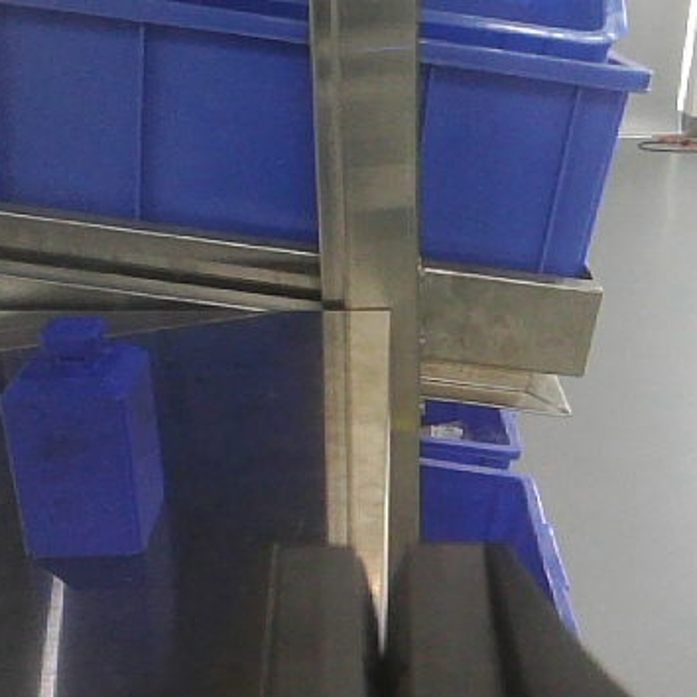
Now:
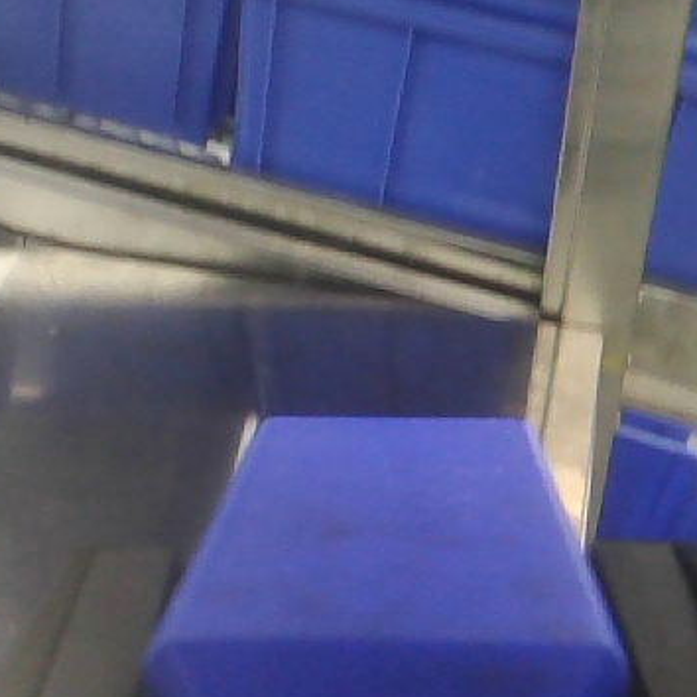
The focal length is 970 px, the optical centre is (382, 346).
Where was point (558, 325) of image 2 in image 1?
[343, 310]
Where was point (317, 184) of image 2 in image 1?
[65, 209]
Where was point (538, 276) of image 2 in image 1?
[316, 271]
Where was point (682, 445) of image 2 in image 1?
[503, 471]
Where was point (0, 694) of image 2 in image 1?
out of view
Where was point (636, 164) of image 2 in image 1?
[392, 126]
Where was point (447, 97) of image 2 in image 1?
[192, 95]
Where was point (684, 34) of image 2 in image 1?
out of view
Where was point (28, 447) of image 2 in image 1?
out of view
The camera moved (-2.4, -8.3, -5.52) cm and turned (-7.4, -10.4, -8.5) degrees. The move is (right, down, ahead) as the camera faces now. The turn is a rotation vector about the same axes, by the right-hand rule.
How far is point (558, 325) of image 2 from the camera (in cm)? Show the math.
Same point in image 1: (343, 310)
Lens distortion: small
With the camera's turn undone = (343, 310) rotated by (7.4, 10.4, 8.5) degrees = (536, 190)
Shift in y = 190 - 325 = -135 px
Pixels from centre = 190 - 346 = -156 px
Depth = (focal length · move down - pixels from centre · move ahead) / shift = (970 · (-8.3) - (-156) · (-5.52)) / (-135) = (-8051 - 861.12) / (-135) = -8912.12 / (-135) = 66.0 cm
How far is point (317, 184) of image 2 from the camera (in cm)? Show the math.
Same point in image 1: (65, 209)
Lens distortion: small
With the camera's turn undone = (65, 209) rotated by (7.4, 10.4, 8.5) degrees = (277, 54)
Shift in y = 54 - 184 = -130 px
Pixels from centre = 54 - 346 = -292 px
Depth = (focal length · move down - pixels from centre · move ahead) / shift = (970 · (-8.3) - (-292) · (-5.52)) / (-130) = (-8051 - 1611.84) / (-130) = -9662.84 / (-130) = 74.3 cm
